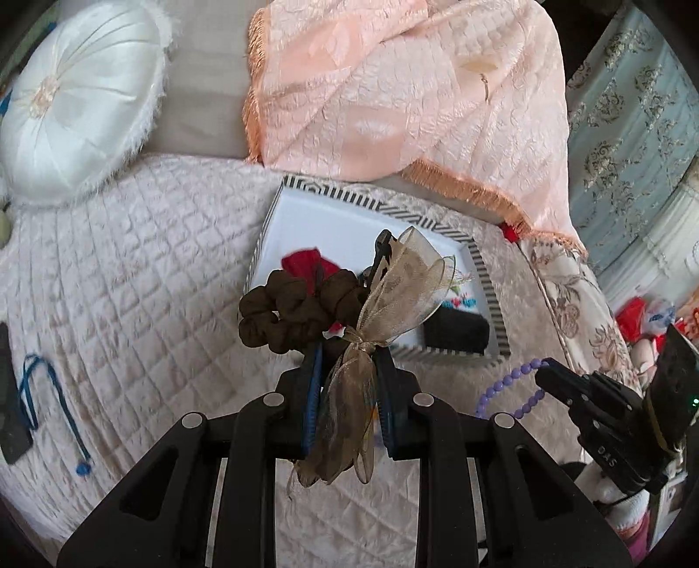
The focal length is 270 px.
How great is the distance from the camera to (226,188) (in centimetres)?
35.5

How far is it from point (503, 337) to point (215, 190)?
458mm

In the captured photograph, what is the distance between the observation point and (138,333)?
0.202m

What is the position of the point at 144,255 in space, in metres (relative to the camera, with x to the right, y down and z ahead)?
(-0.236, -0.036, 0.251)

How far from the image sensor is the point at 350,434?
95 mm

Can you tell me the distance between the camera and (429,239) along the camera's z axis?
17.09 inches

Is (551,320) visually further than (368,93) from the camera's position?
Yes

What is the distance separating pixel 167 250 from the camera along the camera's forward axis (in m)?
0.266

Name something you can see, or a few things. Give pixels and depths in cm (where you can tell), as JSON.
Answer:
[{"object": "strand", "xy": [511, 393]}, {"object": "dark brown fabric scrunchie", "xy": [288, 314], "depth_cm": 12.8}]

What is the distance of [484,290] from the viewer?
379 millimetres

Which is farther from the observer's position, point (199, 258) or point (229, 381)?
point (199, 258)

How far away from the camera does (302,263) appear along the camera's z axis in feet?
0.975

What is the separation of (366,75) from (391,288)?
41.5cm

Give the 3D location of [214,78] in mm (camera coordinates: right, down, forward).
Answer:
(-223, -353, 314)

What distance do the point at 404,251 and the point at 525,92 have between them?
588 millimetres

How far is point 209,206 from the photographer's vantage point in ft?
1.064

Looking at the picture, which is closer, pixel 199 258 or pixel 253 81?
pixel 199 258

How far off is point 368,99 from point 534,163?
0.414m
